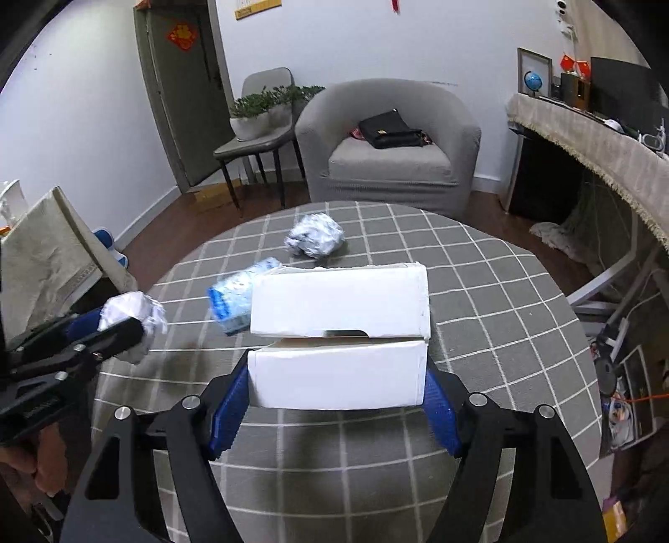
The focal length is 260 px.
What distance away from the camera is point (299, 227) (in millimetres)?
252

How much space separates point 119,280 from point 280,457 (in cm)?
69.4

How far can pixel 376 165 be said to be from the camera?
2.950 ft

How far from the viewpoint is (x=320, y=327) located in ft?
0.33

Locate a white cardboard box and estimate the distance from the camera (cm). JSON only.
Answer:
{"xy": [339, 330], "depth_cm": 10.1}

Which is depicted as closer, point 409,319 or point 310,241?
point 409,319

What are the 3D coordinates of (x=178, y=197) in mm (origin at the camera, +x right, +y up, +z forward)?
(-1456, 790, 1991)

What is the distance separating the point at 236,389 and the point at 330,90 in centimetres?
136.2

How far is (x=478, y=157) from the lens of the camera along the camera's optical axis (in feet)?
4.12

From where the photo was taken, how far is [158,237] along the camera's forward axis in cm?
149.2

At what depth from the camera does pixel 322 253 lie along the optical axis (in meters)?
0.24

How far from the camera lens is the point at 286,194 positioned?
1565 mm

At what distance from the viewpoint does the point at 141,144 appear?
1440 millimetres

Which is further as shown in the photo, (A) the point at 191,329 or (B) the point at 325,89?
(B) the point at 325,89

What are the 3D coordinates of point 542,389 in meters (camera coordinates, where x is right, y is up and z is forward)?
(0.159, -0.082, 0.134)

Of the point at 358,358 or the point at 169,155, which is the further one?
the point at 169,155

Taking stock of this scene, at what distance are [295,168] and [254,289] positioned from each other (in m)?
1.74

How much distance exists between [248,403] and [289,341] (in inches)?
1.33
